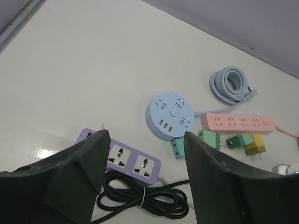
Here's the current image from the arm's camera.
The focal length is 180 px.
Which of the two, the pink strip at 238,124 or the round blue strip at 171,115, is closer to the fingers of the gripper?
Go with the round blue strip.
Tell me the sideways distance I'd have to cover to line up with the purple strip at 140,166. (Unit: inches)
0.6 inches to the left, roughly.
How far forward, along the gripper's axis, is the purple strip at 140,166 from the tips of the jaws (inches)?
About 2.0 inches along the axis.
